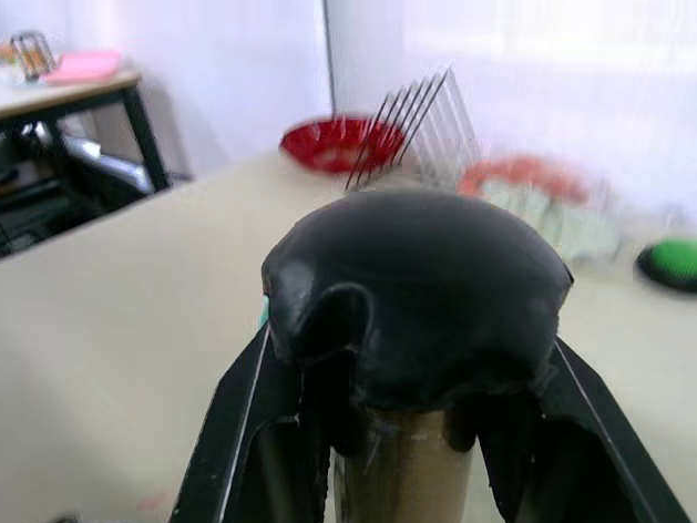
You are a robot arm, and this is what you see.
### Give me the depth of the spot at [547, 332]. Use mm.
It's roughly 60 millimeters from the lens.

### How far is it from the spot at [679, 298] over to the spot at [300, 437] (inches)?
My estimate is 22.4 inches.

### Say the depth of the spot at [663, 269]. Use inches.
Maybe 19.5 inches.

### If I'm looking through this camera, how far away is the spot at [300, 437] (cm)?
Somewhere near 6.1 centimeters.

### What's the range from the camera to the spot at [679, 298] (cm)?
48.4 centimeters or so.

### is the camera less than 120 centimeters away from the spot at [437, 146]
yes

